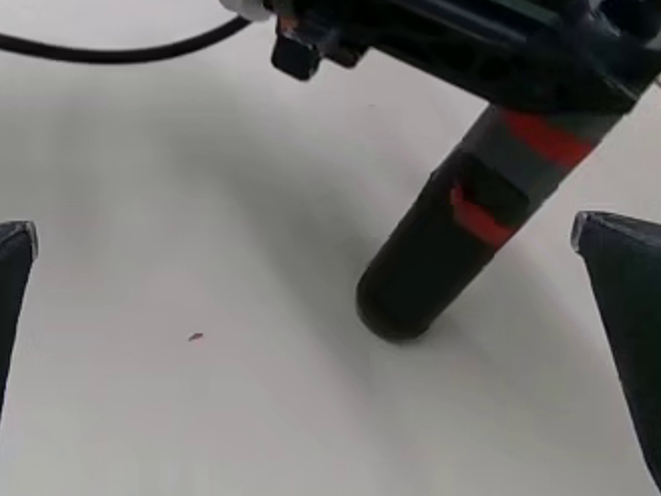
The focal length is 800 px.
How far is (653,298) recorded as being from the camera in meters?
0.092

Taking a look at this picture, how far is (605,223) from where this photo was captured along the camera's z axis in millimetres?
102

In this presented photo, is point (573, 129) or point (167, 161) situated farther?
point (167, 161)

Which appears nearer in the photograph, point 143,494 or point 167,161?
point 143,494

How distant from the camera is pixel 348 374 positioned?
30.0 cm

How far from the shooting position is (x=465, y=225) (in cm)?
26.2

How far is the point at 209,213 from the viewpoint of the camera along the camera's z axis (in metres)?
0.329

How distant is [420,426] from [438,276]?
55mm

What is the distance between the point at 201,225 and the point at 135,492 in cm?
11.2

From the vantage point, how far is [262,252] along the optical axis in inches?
12.76

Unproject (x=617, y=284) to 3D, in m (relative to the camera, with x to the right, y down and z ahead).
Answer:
(0.034, 0.004, 0.099)

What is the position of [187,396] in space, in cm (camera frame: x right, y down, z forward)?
(-5.0, 5.2, 28.0)

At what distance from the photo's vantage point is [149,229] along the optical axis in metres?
0.318

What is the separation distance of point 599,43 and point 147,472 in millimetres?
187

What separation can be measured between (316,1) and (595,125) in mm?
83

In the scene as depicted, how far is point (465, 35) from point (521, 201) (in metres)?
0.070

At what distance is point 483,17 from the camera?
0.197 metres

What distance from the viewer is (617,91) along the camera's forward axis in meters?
0.199

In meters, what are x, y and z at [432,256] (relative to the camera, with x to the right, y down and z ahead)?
(0.034, 0.002, 0.276)

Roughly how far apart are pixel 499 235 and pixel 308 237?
94 millimetres
